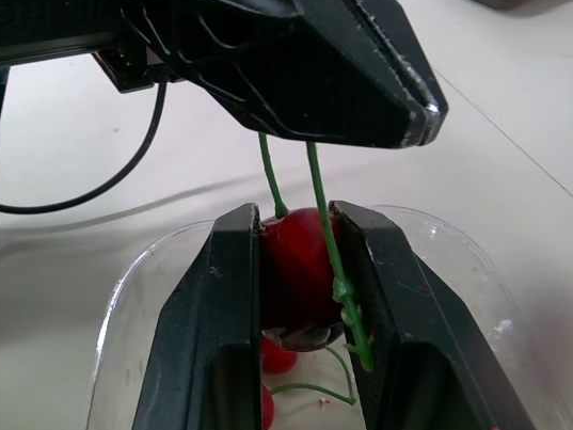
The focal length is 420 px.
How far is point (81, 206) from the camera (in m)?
0.299
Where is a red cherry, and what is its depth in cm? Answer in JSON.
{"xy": [301, 312], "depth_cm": 7.7}
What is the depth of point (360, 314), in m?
0.070
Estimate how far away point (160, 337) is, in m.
0.062
